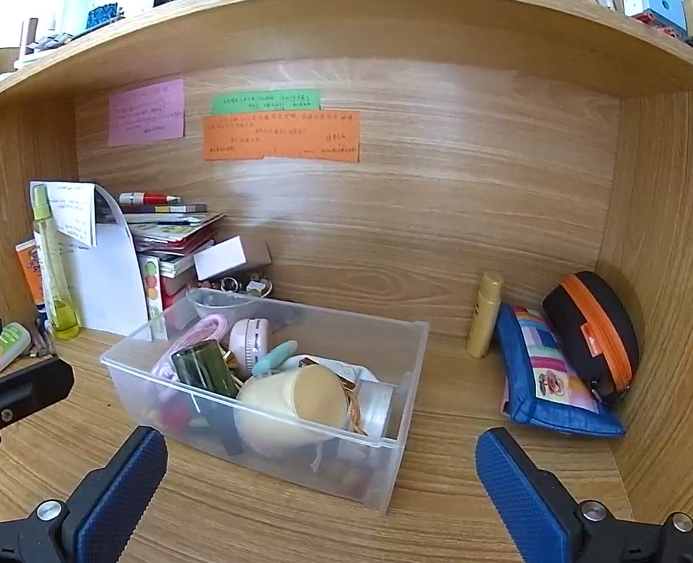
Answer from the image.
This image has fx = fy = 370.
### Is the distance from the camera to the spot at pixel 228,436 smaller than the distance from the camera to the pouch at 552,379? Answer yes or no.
Yes.

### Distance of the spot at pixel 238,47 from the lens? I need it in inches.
13.1 inches.

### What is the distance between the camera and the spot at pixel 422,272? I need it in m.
0.460 metres.

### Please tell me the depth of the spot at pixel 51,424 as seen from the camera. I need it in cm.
26.2 centimetres.

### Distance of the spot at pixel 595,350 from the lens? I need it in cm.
27.8 centimetres.

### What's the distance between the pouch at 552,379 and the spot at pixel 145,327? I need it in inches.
15.2 inches.

